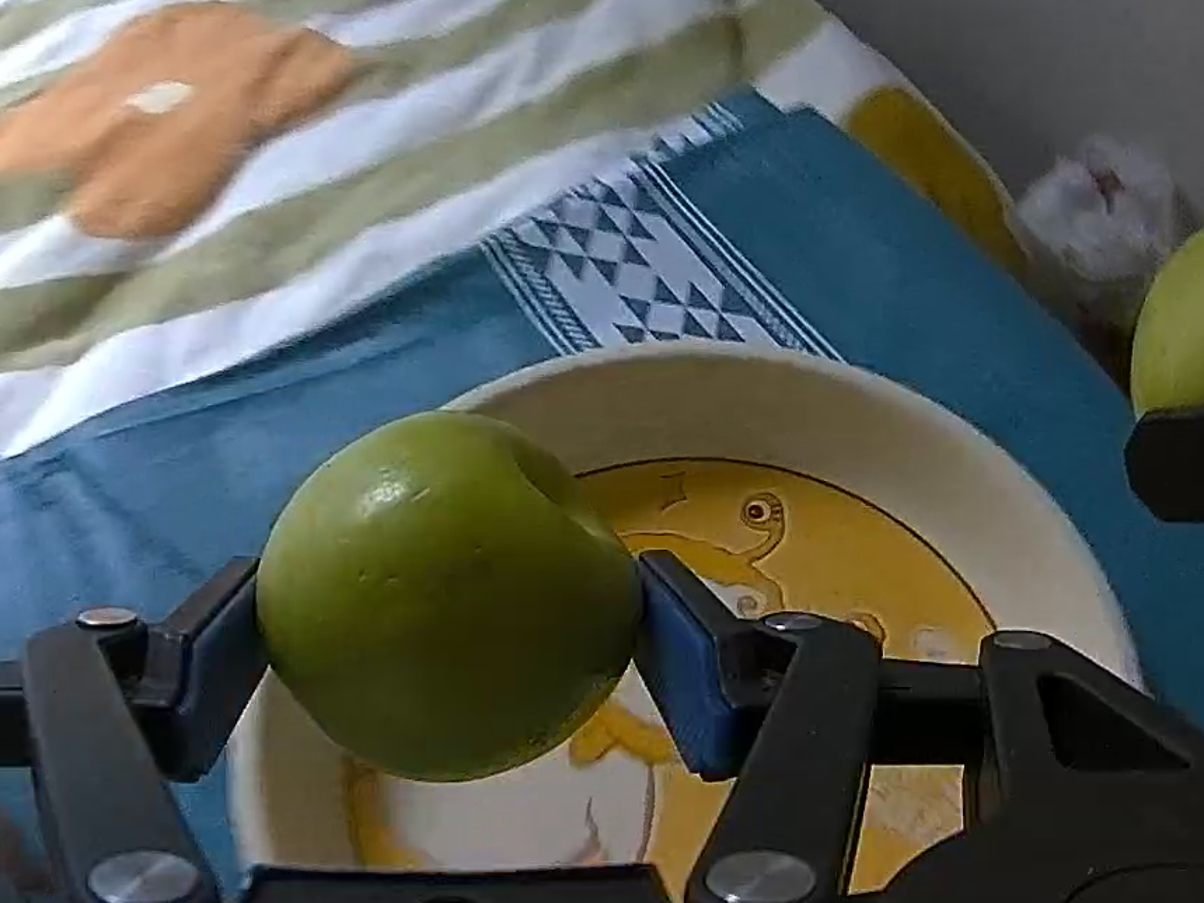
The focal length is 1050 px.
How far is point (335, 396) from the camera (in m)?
0.307
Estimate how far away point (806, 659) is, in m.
0.097
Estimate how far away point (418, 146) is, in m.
0.692
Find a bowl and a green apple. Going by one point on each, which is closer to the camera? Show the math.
Bowl: pixel (802, 480), depth ≈ 26.0 cm
Green apple: pixel (452, 612), depth ≈ 12.0 cm
Compare the depths: 12.0 < 26.0
Closer to the camera: green apple
